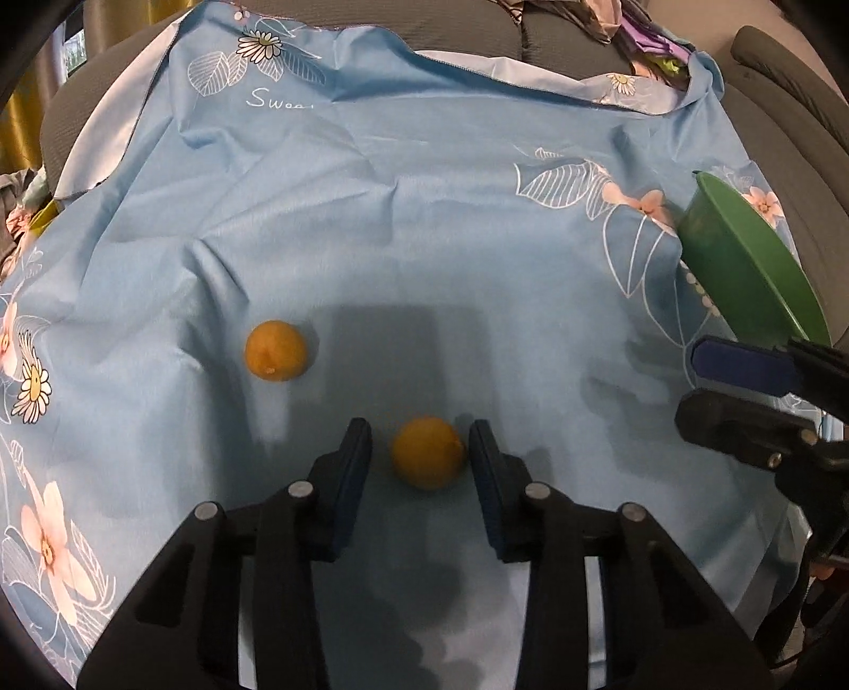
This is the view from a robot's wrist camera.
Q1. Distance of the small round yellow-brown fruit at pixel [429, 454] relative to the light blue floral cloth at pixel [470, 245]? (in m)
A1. 0.125

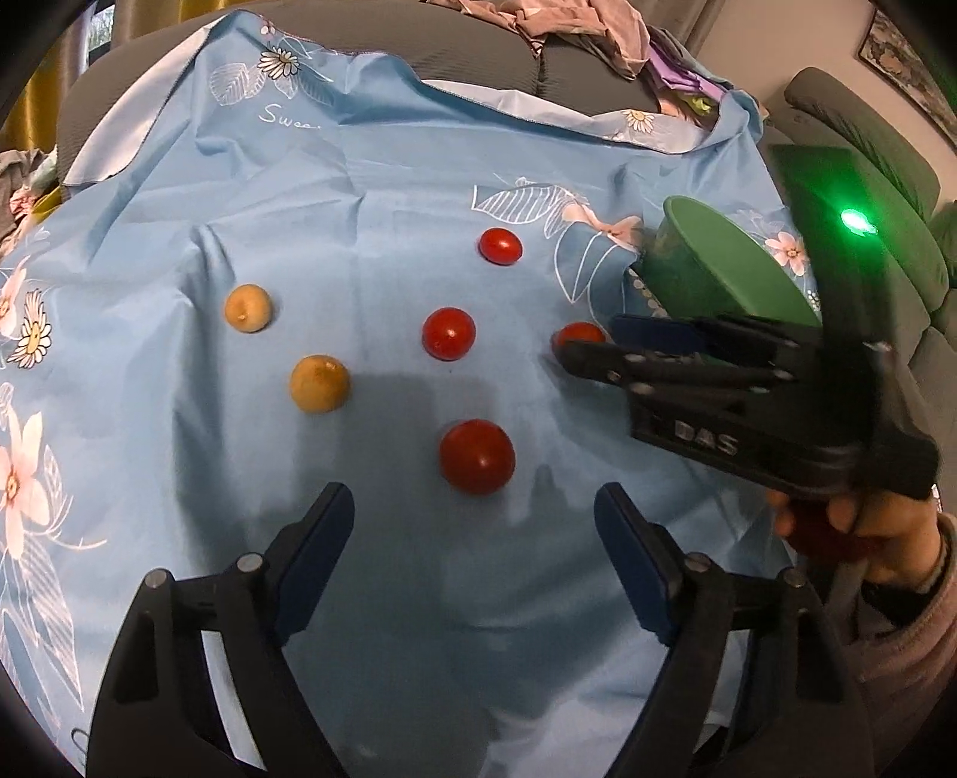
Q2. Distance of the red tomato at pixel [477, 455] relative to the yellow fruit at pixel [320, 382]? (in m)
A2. 0.072

